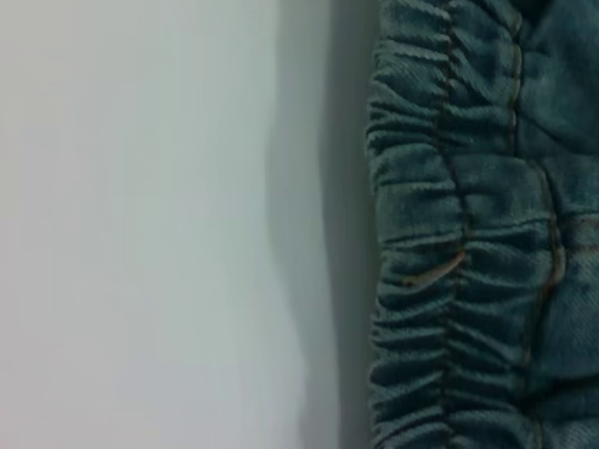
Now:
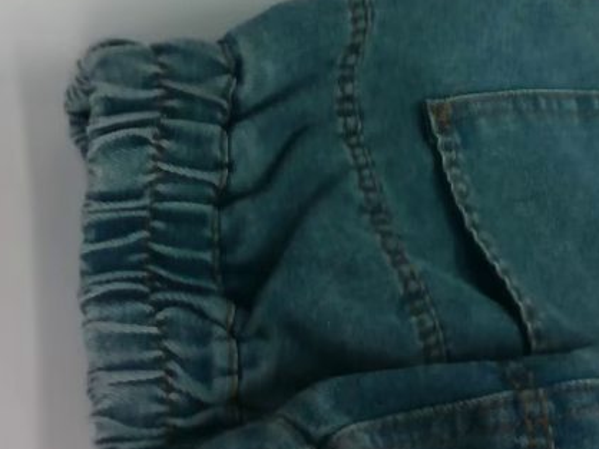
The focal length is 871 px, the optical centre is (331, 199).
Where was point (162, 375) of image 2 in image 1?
[446, 59]
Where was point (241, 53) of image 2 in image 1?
out of view
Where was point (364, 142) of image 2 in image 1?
out of view
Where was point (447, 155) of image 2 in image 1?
out of view
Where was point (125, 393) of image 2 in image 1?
[418, 71]
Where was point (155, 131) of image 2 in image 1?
out of view
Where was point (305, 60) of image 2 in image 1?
out of view
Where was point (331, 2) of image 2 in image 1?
out of view
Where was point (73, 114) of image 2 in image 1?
out of view
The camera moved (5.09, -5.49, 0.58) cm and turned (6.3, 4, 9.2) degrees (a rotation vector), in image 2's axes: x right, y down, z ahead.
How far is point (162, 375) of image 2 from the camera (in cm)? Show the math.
Same point in image 1: (446, 59)
Lens distortion: small
Without the rotation = (446, 59) rotated by (-6.3, -4, -9.2) degrees = (368, 145)
Parallax in y = 145 − 375 = -230 px
Pixels from centre = 145 − 199 = -54 px
Depth = (focal length × move down − pixels from centre × move ahead) / parallax = (871 × (-5.49) − (-54) × 0.58) / (-230) = (-4781.79 − (-31.32)) / (-230) = -4750.47 / (-230) = 20.7 cm
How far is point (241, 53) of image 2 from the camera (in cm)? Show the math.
Same point in image 1: out of view, so can't triangulate
Depth by eye ≈ 24.5 cm
